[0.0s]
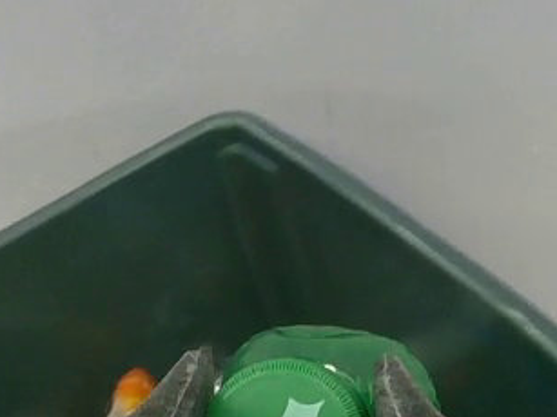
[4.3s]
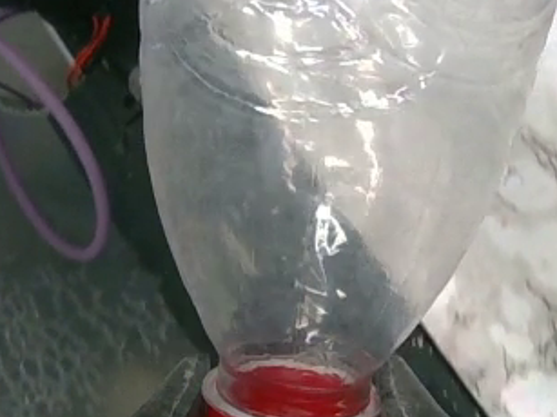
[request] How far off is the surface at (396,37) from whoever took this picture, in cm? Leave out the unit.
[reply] 12.5
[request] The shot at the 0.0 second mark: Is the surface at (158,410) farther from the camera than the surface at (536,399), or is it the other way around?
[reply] surface at (536,399)
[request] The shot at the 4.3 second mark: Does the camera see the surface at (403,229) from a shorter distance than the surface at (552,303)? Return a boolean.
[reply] true
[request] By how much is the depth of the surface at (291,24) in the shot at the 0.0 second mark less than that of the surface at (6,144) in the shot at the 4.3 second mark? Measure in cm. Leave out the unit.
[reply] 15.6
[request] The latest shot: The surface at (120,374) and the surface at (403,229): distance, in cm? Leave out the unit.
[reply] 38.0
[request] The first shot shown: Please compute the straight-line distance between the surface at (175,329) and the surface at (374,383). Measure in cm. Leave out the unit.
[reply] 29.0
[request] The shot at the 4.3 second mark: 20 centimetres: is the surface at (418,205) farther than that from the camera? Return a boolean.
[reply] false
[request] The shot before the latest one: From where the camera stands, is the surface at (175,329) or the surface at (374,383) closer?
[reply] surface at (374,383)
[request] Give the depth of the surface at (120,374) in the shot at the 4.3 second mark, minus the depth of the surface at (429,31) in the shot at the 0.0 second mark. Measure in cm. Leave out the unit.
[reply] 11.1
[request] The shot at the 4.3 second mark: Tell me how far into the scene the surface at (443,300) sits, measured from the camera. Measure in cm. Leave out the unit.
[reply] 39.4
